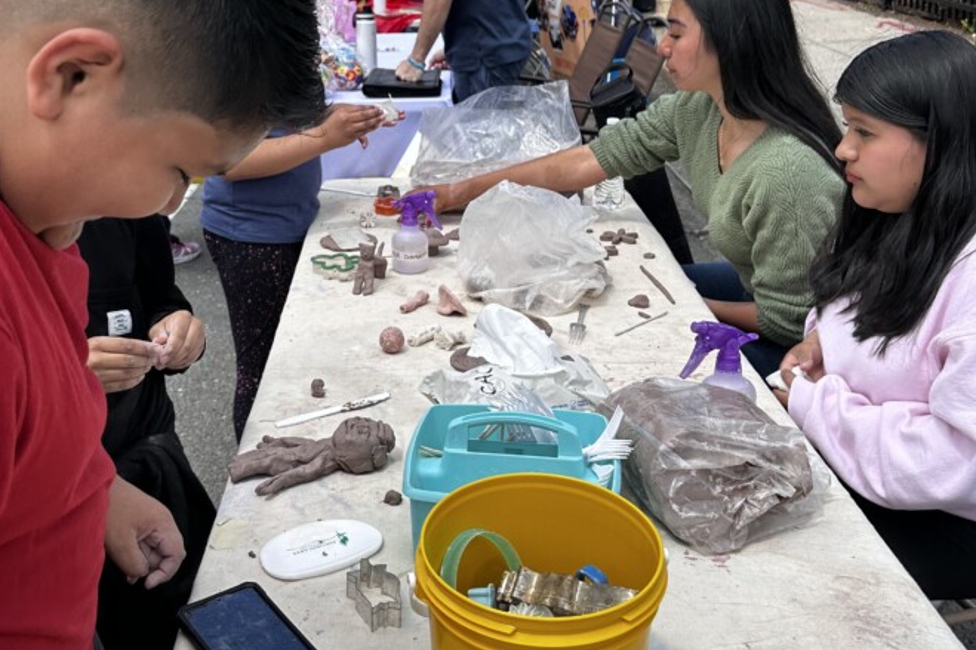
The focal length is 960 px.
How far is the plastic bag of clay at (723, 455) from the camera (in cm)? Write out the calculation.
Edges: (623, 469), (813, 469)
True span across the line of sight ≈ 30.8 cm
Span in pixels = 813 - 623 = 190 px
Depth = focal length * true span / span in pixels = 960 * 30.8 / 190 = 155.6 cm
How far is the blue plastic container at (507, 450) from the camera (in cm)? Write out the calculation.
Edges: (402, 486), (607, 425)
True span across the line of sight ≈ 33.9 cm
Span in pixels = sqrt((607 - 402)^2 + (486 - 425)^2) = 214 px
Depth = focal length * true span / span in pixels = 960 * 33.9 / 214 = 152.1 cm
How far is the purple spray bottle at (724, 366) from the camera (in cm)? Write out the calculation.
Edges: (692, 323), (753, 401)
True span across the line of sight ≈ 19.5 cm
Span in pixels = sqrt((753 - 692)^2 + (401 - 323)^2) = 99 px
Depth = focal length * true span / span in pixels = 960 * 19.5 / 99 = 189.1 cm
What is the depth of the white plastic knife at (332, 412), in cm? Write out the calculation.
Edges: (273, 427), (390, 397)
True span across the line of sight ≈ 24.6 cm
Span in pixels = sqrt((390 - 273)^2 + (427 - 397)^2) = 121 px
Depth = focal length * true span / span in pixels = 960 * 24.6 / 121 = 195.2 cm
